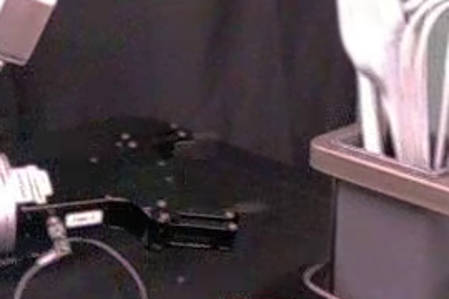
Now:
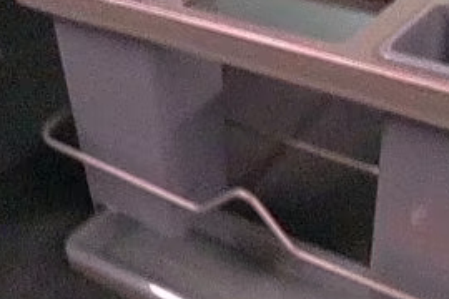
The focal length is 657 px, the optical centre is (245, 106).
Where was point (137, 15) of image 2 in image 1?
[424, 189]
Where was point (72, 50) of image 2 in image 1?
[350, 211]
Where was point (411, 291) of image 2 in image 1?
out of view
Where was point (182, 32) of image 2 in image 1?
out of view
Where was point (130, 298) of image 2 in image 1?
out of view
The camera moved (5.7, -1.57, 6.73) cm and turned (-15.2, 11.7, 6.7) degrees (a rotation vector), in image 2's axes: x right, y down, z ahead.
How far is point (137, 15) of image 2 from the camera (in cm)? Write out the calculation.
In image 1: (424, 189)
Lens distortion: small
Corrected for the turn = (424, 189) rotated by (15.2, -11.7, -6.7) degrees = (284, 0)
Disparity in x = 284 - 137 = 147 px
Pixels from centre = 284 - 245 = 39 px
Depth = (focal length × move right - pixels from centre × move ahead) / disparity = (657 × 5.7 - 39 × 6.73) / 147 = (3744.9 - 262.47) / 147 = 3482.43 / 147 = 23.7 cm
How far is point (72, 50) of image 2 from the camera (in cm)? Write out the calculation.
In image 1: (350, 211)
Lens distortion: small
Corrected for the turn = (350, 211) rotated by (15.2, -11.7, -6.7) degrees = (215, 30)
Disparity in x = 215 - 72 = 143 px
Pixels from centre = 215 - 245 = -30 px
Depth = (focal length × move right - pixels from centre × move ahead) / disparity = (657 × 5.7 - (-30) × 6.73) / 143 = (3744.9 - (-201.9)) / 143 = 3946.8 / 143 = 27.6 cm
